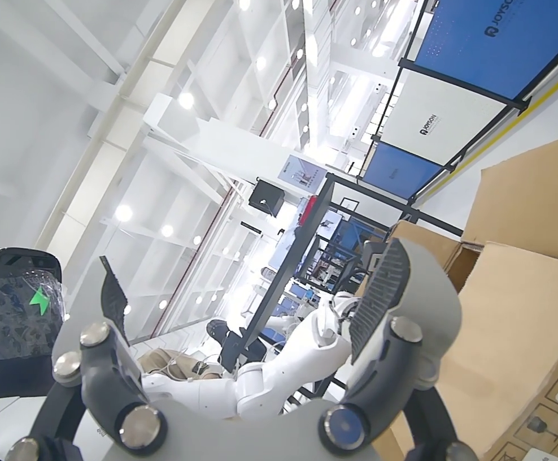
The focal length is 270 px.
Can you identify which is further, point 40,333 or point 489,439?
point 40,333

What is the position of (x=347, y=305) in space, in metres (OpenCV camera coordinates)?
(0.105, 0.120, 0.439)

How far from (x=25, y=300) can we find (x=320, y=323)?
1.716 feet

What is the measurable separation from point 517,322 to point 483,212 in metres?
0.20

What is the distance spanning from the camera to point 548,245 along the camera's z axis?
9.87 inches

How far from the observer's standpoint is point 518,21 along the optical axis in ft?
5.96

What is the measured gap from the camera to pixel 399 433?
1.090 ft

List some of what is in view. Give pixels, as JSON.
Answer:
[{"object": "box", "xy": [551, 326]}]

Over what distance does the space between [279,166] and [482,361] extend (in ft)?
13.00

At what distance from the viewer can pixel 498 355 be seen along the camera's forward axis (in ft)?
0.83

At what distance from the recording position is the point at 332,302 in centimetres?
48.3

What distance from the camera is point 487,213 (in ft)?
1.29

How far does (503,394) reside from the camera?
0.757 feet

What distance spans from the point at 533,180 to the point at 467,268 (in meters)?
0.20

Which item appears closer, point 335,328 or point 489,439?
point 489,439

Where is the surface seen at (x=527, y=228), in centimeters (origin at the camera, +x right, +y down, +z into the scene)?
(25.8, -0.1, 29.1)

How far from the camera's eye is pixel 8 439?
314mm
